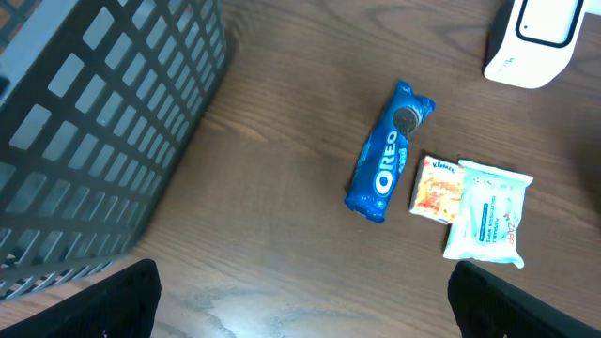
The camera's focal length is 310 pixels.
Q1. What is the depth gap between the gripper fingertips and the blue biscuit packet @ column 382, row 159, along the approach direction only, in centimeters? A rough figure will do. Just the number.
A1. 28

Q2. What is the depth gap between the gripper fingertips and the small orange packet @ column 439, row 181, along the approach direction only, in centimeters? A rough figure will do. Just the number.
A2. 25

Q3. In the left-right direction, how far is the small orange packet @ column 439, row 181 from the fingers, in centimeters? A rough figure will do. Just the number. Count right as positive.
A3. 17

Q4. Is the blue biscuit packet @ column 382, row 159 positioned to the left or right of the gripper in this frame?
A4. right

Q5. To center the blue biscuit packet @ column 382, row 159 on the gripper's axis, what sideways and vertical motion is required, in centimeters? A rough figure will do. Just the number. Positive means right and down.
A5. 10, 8

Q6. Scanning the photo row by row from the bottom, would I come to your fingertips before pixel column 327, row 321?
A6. no

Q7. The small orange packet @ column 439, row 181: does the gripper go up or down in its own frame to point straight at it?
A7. down

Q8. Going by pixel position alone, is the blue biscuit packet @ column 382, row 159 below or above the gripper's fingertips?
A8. above

